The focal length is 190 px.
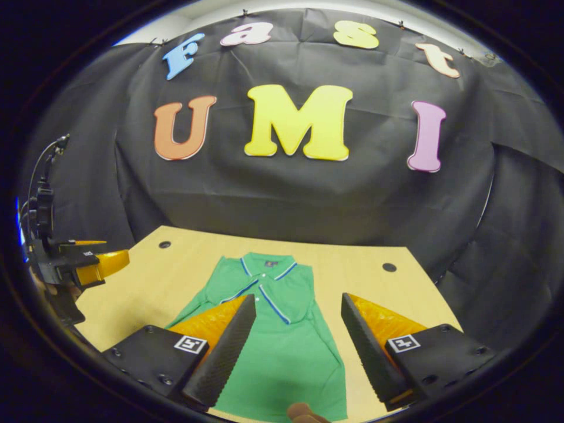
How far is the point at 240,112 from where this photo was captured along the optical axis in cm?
58.2

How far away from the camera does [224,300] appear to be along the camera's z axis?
413 mm

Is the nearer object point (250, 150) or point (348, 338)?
point (348, 338)

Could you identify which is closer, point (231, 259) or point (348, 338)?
point (348, 338)

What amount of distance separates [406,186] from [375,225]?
8.22 inches

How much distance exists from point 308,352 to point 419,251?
2.285 feet

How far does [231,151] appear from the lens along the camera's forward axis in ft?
2.067

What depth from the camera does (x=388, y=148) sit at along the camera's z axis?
21.29 inches

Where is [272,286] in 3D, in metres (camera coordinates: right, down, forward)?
(-0.028, 0.232, 0.474)

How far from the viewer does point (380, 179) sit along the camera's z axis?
58.2cm

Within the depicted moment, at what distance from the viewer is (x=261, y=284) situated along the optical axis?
48.5cm

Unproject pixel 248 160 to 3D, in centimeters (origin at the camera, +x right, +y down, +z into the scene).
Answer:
(-11.8, -20.2, 63.4)

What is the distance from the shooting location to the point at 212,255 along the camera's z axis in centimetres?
59.6

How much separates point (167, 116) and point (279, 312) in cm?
89.7

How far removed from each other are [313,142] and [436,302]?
70.5cm

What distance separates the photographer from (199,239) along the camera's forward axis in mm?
687

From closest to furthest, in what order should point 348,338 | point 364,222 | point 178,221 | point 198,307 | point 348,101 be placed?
point 348,338, point 198,307, point 348,101, point 364,222, point 178,221

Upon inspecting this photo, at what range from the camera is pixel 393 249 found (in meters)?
0.658

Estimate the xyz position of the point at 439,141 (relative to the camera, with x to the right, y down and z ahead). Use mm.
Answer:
(585, -313, 475)

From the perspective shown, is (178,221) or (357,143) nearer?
(357,143)

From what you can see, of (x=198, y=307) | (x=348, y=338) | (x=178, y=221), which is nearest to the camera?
(x=348, y=338)

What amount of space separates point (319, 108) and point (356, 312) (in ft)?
2.128

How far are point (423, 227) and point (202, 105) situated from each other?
104.8 cm
